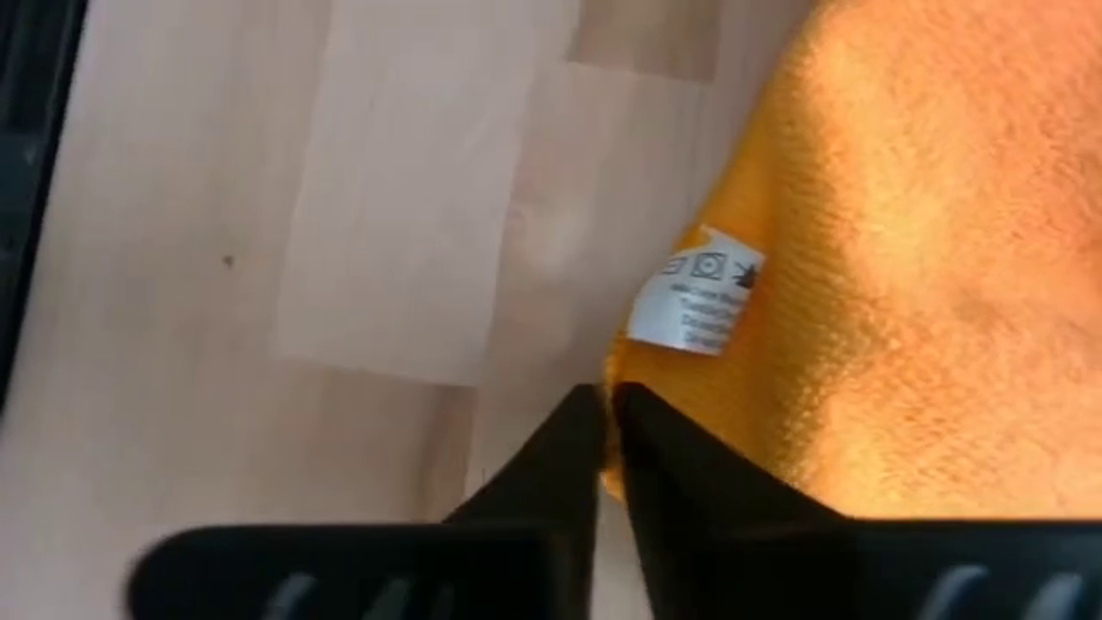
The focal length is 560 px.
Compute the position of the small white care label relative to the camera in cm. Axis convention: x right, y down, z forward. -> (2.4, -0.2, 10.2)
